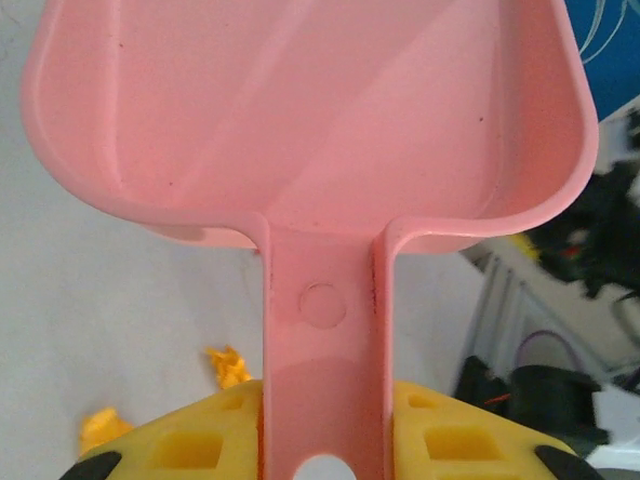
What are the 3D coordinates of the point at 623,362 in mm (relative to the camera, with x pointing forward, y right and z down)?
(675, 489, 198)

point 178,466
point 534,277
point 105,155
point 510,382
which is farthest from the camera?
point 534,277

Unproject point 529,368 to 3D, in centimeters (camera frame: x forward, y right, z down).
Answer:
(41.6, 20.7, 12.7)

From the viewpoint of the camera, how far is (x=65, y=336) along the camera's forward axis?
1.069ft

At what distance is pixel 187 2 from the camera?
0.452 feet

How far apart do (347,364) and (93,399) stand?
30.7cm

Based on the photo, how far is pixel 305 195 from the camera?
5.05 inches

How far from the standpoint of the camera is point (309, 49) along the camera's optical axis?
0.137 meters

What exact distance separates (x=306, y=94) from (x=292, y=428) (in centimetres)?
9.9

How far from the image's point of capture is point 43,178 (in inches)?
14.85

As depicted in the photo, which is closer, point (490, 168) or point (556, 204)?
point (556, 204)

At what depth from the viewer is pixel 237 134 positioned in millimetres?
131

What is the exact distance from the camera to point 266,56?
5.36 inches

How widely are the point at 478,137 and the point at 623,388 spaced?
0.682 m

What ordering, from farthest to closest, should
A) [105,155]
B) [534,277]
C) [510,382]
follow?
[534,277] > [510,382] > [105,155]

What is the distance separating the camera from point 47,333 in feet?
1.052

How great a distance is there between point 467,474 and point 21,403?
1.105ft

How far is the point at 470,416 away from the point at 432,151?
8.3 centimetres

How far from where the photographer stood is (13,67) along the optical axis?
0.414m

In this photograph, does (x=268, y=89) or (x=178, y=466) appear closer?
(x=178, y=466)

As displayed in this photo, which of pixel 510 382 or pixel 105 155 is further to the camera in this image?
pixel 510 382

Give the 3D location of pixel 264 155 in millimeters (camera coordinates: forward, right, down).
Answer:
(130, -17, -26)
